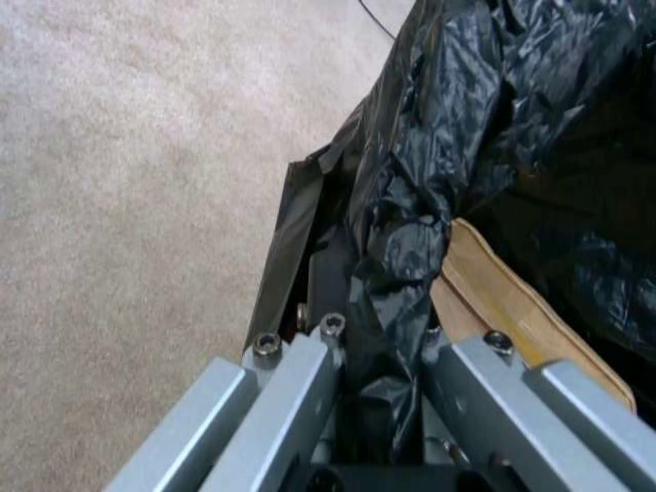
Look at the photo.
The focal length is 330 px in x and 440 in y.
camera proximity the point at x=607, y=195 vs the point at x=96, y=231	The point at x=607, y=195.
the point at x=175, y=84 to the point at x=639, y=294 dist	691 millimetres.
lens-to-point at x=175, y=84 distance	632 millimetres.
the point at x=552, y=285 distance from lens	199 millimetres.
